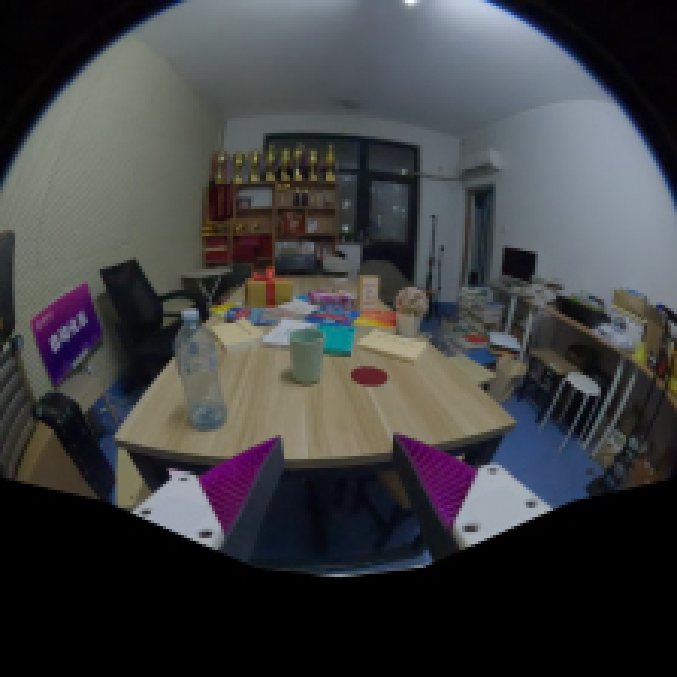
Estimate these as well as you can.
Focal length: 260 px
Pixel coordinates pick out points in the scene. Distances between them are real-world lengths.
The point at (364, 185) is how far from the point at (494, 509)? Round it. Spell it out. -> Four hundred two centimetres.
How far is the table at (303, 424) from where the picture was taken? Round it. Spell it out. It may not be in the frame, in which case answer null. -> Forty-seven centimetres.
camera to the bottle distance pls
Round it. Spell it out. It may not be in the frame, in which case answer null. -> Thirty-eight centimetres.
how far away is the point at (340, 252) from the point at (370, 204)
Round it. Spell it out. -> Ninety-one centimetres.
